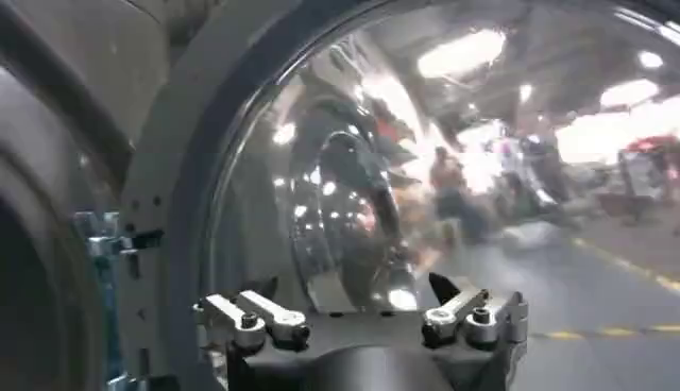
Find the distance between point (x=131, y=61) and the camera. No need to be exact.
Approximately 390 mm

Please tell me the depth of point (x=176, y=35) as seen from the camera. No need to be exact.
Approximately 452 mm

For point (x=168, y=35) and point (x=90, y=23), whose distance to the camera is larger?
Point (x=168, y=35)

So how far away from us is point (x=160, y=34) in this picture? No need to be exact.
Approximately 431 mm

How much distance separates the camera from point (x=164, y=40)? No need to be exact.
Approximately 434 mm

What's the z-distance of point (x=159, y=53) from the camera? No need to be exact.
Approximately 423 mm

How far is point (x=160, y=34) located from point (x=90, y=23)? No need to be exact.
Approximately 84 mm

Find the real distance, not the image one, between point (x=176, y=35) and point (x=164, y=40). No need to be exact.
Approximately 25 mm

